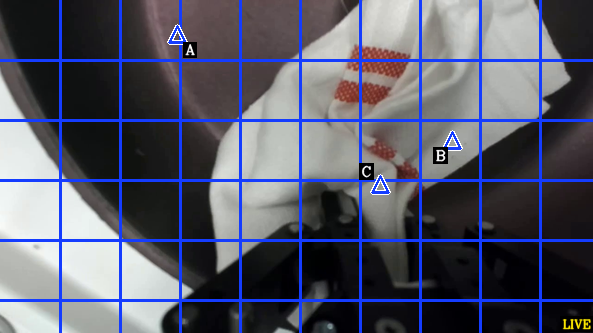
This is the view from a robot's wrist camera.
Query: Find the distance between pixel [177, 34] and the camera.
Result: Depth: 16.7 centimetres.
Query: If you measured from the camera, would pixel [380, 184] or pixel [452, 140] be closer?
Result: Pixel [380, 184], I think.
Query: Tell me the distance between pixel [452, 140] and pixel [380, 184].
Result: Roughly 5.2 centimetres.
